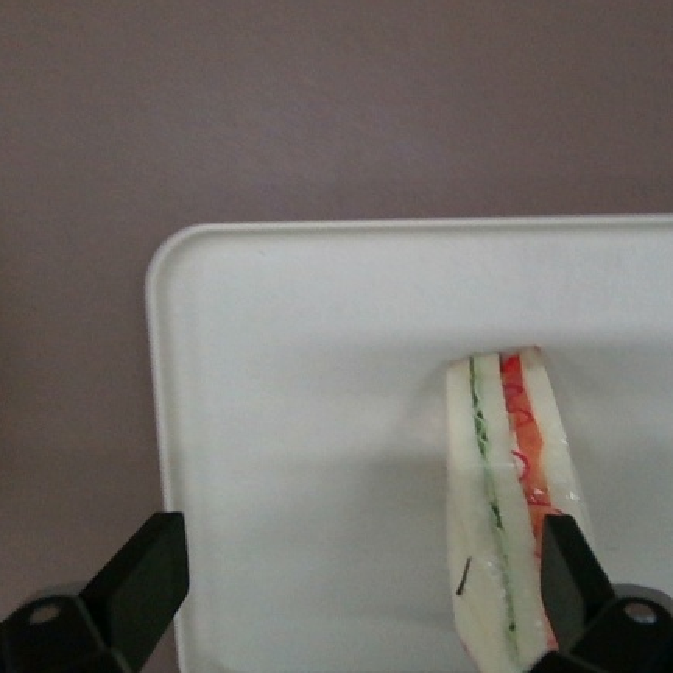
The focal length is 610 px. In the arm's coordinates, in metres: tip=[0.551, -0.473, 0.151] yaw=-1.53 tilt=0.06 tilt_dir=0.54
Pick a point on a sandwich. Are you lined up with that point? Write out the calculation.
Sandwich: pixel (505, 493)
Where the gripper would land: (397, 399)
Offset right in the image ≈ 0.043 m
Offset up in the image ≈ -0.010 m
Image right, in the arm's axes = (cos(yaw), sin(yaw)) = (cos(-1.53), sin(-1.53)) = (0.041, -0.999)
Image up, in the arm's axes = (-sin(yaw), cos(yaw)) = (0.999, 0.041)
Move = offset right * image right + offset up * image up = 0.043 * (0.041, -0.999) + (-0.010) * (0.999, 0.041) = (-0.008, -0.043) m
New position = tip + move = (0.551, -0.473) + (-0.008, -0.043) = (0.543, -0.516) m
Distance to move = sqrt((-0.008)^2 + (-0.043)^2) = 0.044 m
Lined up (within 0.02 m)? 0.044 >= 0.02, so no
